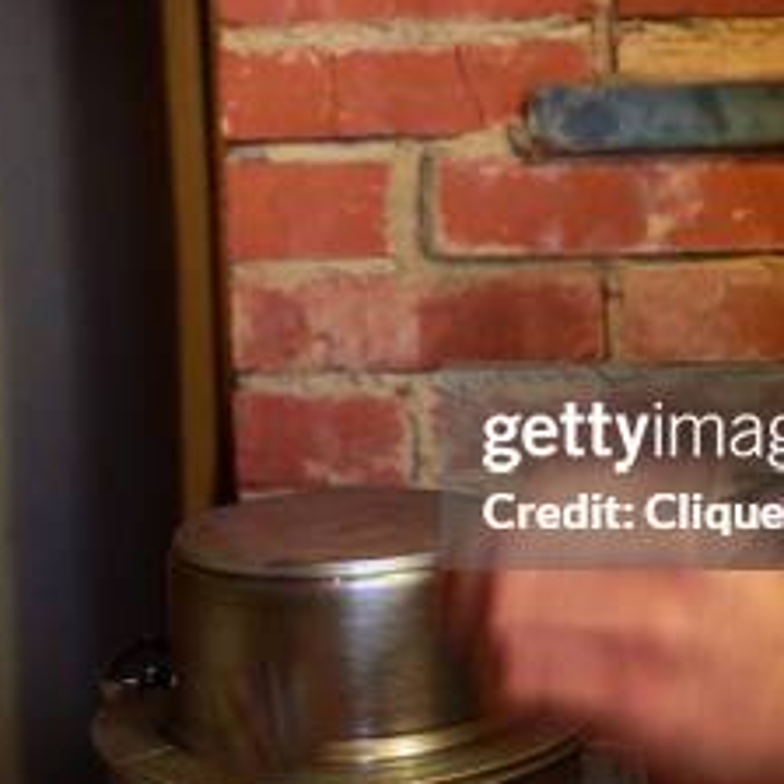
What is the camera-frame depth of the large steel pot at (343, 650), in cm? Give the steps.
Opposite edges: (169, 630), (459, 632)
Actual span across the line of sight ≈ 13.2 cm
Span in the image = √((459 − 169)² + (632 − 630)²) = 290 px
Focal length ≈ 2070 px
Distance from the camera = focal length × actual span ÷ span in the image = 2070 × 13.2 ÷ 290 = 94.2 cm
